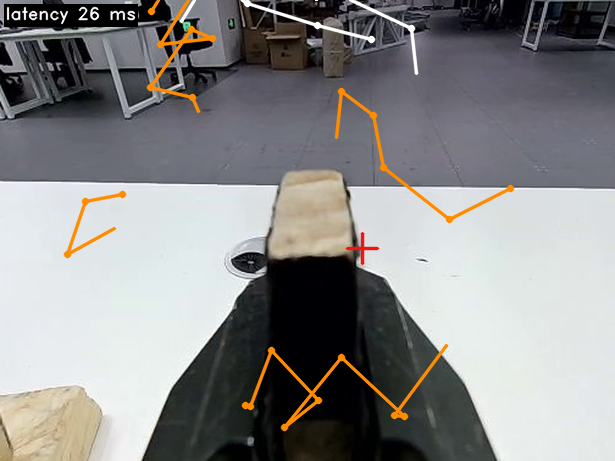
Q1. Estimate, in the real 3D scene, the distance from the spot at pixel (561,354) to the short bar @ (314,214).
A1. Around 208 mm

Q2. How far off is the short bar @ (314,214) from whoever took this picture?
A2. Around 70 mm

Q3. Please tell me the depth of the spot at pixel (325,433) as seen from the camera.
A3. Around 65 mm

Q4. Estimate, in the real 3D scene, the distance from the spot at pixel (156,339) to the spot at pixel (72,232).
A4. Around 176 mm

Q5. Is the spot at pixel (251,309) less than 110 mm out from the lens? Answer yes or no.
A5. Yes

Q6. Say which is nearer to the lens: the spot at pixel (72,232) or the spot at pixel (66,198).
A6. The spot at pixel (72,232)

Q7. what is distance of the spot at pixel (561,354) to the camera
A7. Around 202 mm

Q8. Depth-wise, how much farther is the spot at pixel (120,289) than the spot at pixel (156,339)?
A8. Around 43 mm

